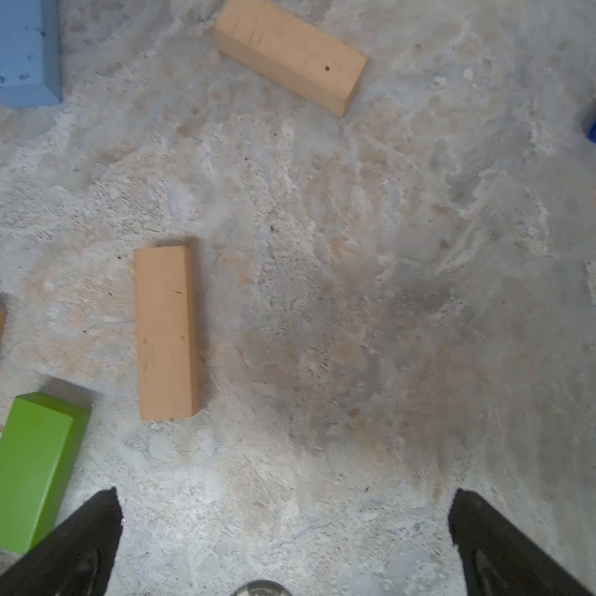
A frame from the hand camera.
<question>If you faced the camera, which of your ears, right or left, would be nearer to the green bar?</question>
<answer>right</answer>
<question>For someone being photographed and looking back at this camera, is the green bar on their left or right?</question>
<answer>right</answer>
